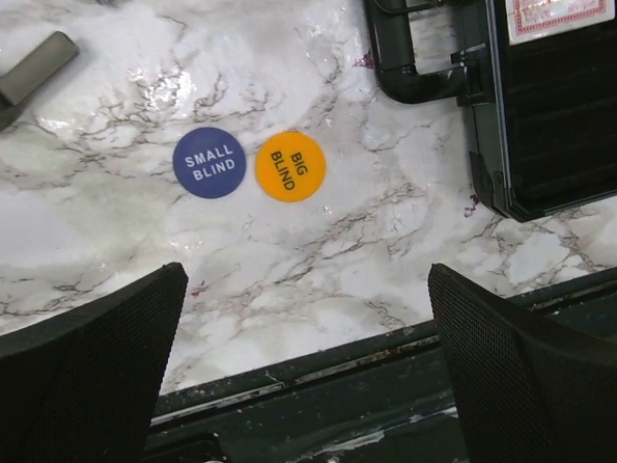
* **left/right shift for the blue disc:** left 2.8 inches
* **the blue disc distance from viewpoint:** 10.7 inches
